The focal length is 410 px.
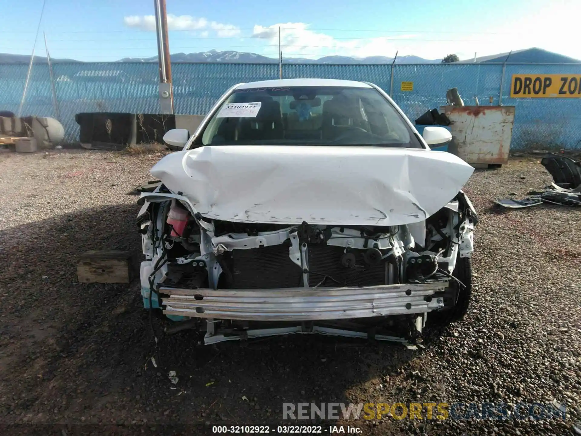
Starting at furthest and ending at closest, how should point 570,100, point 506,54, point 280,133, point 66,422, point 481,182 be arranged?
point 506,54 → point 570,100 → point 481,182 → point 280,133 → point 66,422

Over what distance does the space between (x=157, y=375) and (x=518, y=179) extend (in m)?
7.82

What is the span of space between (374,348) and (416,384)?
0.40 m

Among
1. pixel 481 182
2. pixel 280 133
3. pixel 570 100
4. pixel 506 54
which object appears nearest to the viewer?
pixel 280 133

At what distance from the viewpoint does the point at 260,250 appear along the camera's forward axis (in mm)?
2334

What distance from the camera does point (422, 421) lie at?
7.13 ft

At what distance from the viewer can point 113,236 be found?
4.67m

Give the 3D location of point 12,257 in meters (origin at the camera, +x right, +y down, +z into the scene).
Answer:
(-2.81, 0.40, 4.10)

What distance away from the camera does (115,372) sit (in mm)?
2518

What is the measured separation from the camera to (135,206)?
5.84 m

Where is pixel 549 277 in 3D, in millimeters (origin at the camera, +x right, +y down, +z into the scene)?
(2404, 555, 3768)

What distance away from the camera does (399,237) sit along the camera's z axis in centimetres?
241

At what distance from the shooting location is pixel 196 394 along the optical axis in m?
2.36

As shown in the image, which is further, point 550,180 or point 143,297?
point 550,180

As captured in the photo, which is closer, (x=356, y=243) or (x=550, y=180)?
(x=356, y=243)

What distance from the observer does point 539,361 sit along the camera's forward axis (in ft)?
8.52

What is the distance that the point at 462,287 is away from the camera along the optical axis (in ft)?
8.95

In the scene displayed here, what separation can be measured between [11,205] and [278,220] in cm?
547

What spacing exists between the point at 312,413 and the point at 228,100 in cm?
269

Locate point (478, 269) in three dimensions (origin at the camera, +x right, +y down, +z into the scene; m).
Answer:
(1.83, 0.50, 3.95)

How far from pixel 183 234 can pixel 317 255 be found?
2.70 ft

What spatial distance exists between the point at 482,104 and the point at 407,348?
36.1 ft
